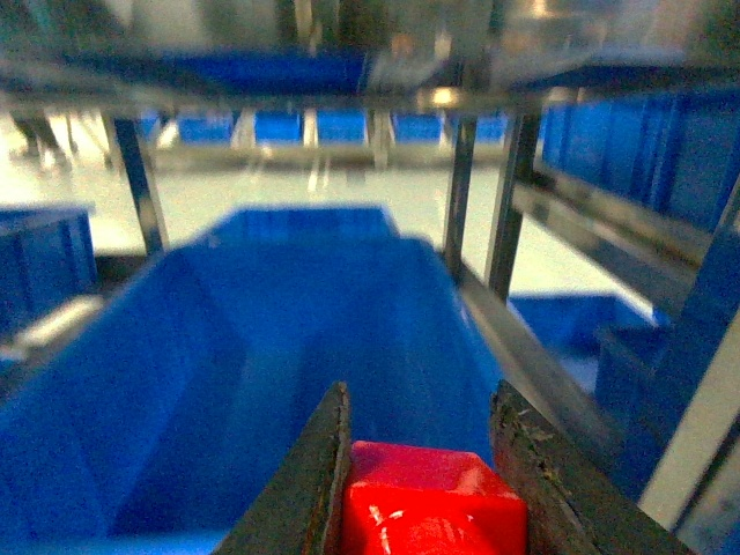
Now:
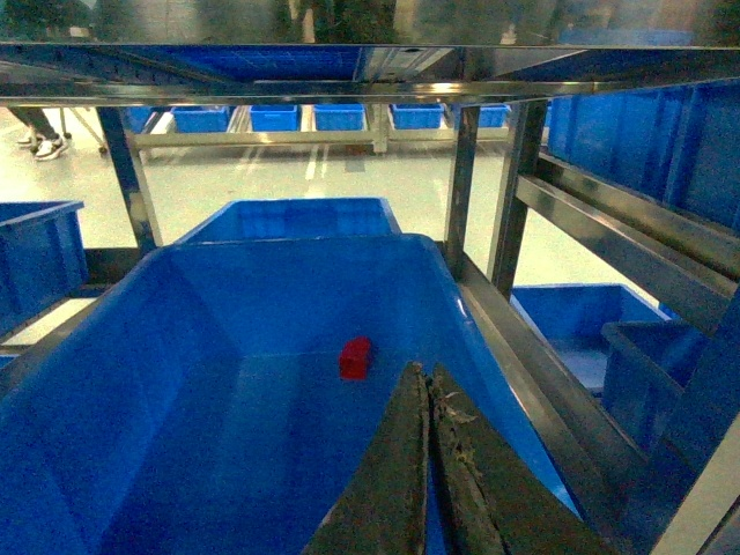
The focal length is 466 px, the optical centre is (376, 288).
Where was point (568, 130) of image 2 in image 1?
[561, 142]
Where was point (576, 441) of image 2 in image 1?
[565, 432]
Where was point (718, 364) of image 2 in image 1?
[683, 342]
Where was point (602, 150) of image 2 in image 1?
[593, 161]
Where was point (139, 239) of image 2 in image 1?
[148, 244]
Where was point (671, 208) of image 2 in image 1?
[656, 213]
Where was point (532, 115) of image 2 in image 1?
[527, 126]
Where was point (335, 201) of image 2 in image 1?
[338, 209]
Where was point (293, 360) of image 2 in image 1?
[296, 356]
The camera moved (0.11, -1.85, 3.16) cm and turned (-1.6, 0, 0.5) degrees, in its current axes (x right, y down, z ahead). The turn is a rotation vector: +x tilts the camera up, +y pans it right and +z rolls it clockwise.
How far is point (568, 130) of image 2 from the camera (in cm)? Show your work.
In image 1: (561, 142)
Lens distortion: small
With the camera's turn undone = (561, 142) rotated by (1.6, 0, -0.5) degrees = (561, 126)
Disparity in x = 561 - 568 = -7 px, too small to triangulate
Depth: about 89.0 cm
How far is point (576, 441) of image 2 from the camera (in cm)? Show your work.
In image 1: (565, 432)
Lens distortion: small
With the camera's turn undone = (565, 432) rotated by (1.6, 0, -0.5) degrees = (565, 416)
Disparity in y = 416 - 441 = -25 px
Pixels from centre = 416 - 288 = 128 px
Depth = (focal length * move down - pixels from centre * move ahead) / disparity = (466 * (-1.85) - 128 * 3.16) / (-25) = (-862.1 - 404.48) / (-25) = -1266.58 / (-25) = 50.7 cm
